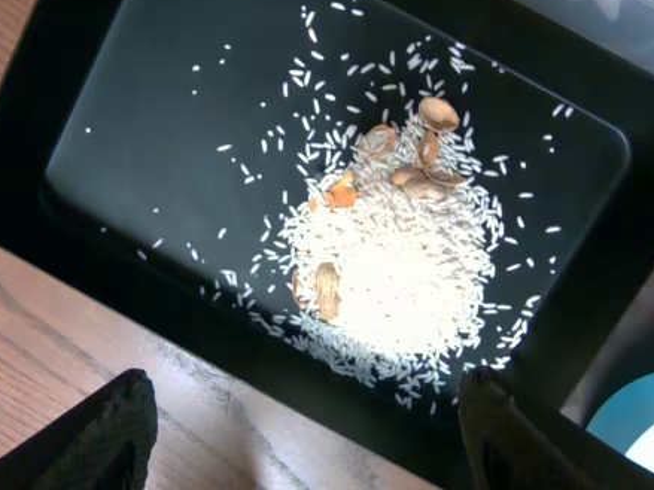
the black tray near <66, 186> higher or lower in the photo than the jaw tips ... higher
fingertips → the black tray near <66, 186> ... 0.200 meters
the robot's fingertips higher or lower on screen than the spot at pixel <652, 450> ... higher
